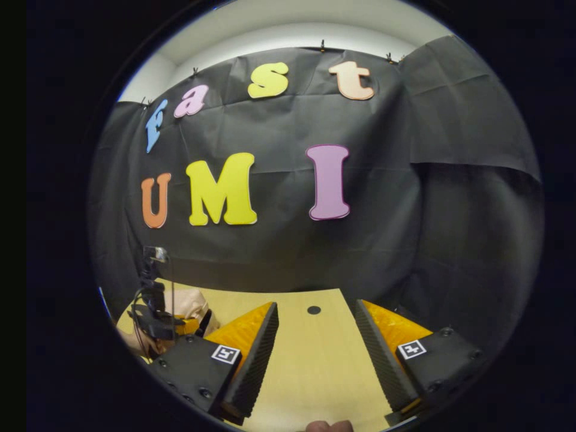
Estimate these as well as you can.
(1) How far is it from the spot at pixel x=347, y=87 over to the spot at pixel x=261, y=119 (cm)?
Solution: 42.0
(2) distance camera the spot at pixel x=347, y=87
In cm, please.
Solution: 68.6
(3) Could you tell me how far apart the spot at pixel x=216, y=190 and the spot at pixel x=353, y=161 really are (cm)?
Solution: 56.7
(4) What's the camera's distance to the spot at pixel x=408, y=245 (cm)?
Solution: 79.6
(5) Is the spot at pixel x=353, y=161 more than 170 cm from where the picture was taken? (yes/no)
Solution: no
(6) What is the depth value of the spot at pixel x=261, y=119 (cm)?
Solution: 72.3
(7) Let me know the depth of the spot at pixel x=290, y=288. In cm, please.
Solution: 82.9
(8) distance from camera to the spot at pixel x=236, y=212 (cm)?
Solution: 77.9
